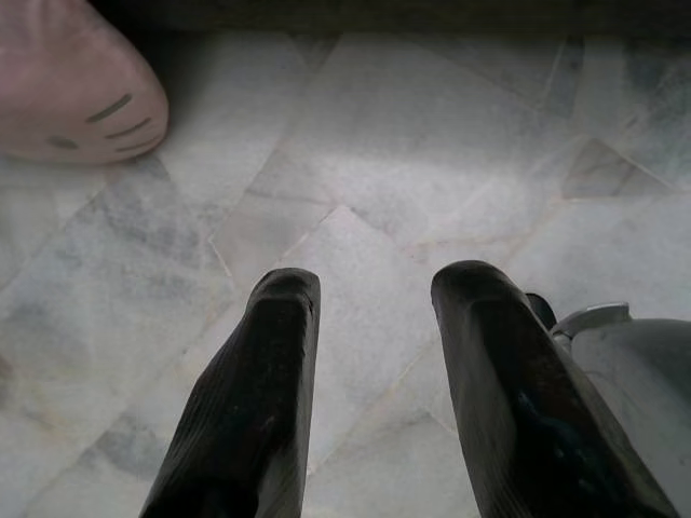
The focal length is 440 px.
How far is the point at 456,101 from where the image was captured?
0.656m

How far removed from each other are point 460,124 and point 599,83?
0.202 meters

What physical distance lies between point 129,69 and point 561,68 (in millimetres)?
601

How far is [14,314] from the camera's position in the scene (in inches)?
30.06

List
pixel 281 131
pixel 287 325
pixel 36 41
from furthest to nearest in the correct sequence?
pixel 281 131, pixel 36 41, pixel 287 325

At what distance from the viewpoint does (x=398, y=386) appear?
0.633 m

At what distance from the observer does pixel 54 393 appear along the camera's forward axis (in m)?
0.736

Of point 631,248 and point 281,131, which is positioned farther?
point 281,131

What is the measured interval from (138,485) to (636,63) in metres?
0.987

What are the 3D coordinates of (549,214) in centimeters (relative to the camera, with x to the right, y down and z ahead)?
(28.0, -6.4, 61.9)

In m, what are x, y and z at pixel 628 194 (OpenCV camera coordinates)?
(0.386, -0.090, 0.606)

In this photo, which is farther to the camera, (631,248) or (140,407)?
(140,407)

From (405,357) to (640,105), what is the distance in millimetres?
488

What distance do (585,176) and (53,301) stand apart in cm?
87.5

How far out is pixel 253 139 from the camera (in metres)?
0.708

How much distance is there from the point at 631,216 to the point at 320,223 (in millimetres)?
439

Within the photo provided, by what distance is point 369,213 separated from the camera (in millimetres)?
663

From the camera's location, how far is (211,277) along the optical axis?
27.40 inches

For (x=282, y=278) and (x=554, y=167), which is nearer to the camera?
(x=282, y=278)

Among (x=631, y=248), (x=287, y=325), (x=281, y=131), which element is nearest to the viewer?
(x=287, y=325)

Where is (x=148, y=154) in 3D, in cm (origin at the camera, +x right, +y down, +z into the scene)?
(-34.2, -17.7, 73.7)

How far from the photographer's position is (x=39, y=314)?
2.472 ft

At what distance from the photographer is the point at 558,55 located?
638 mm
